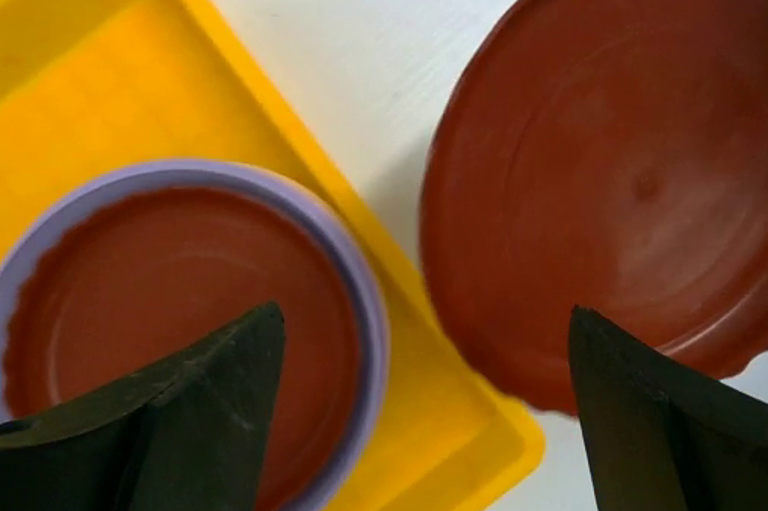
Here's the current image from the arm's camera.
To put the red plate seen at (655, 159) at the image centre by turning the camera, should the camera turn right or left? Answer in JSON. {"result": "right"}
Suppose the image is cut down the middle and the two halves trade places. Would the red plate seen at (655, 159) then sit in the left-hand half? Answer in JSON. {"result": "yes"}
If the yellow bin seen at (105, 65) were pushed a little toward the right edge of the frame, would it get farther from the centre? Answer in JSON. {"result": "no"}
